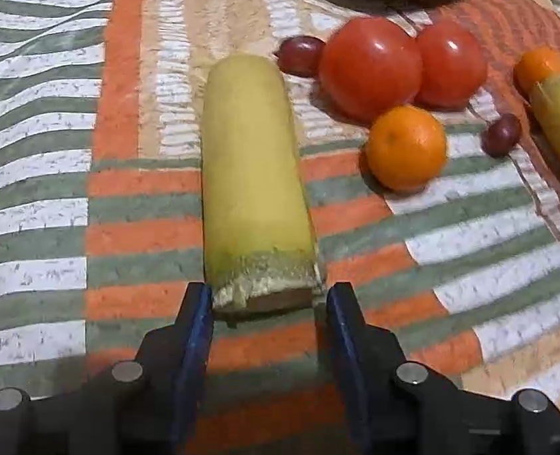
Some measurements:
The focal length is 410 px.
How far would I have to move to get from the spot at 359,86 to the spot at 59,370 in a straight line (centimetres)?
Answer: around 15.7 cm
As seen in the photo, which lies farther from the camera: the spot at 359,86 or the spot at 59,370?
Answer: the spot at 359,86
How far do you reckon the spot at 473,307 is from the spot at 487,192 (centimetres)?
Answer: around 6.2 cm
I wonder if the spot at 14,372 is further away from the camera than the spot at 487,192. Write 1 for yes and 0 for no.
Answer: 0
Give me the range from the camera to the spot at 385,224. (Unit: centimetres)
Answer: around 15.7 cm
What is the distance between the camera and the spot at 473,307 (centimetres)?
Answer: around 13.3 cm
